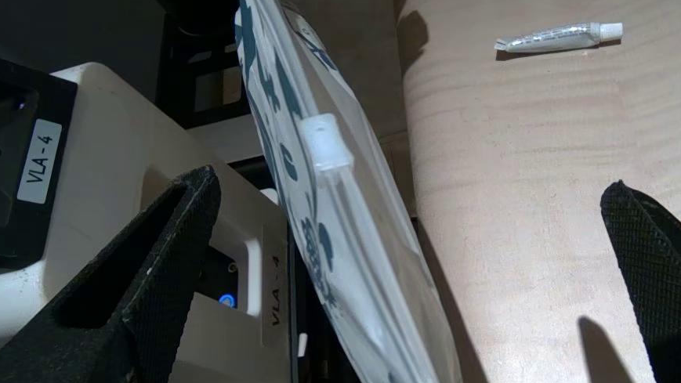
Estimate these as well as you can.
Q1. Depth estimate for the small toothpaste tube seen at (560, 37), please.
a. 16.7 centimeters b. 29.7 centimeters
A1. b.

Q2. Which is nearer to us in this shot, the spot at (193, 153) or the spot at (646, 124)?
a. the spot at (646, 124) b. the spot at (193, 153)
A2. a.

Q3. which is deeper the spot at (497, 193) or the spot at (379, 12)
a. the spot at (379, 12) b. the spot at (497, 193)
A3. a.

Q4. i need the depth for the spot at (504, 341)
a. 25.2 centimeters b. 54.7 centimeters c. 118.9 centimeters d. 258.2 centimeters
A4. a.

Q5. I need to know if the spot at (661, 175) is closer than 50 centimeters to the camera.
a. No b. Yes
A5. b.

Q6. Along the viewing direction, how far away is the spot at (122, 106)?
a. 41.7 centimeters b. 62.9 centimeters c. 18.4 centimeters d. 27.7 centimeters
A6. d.

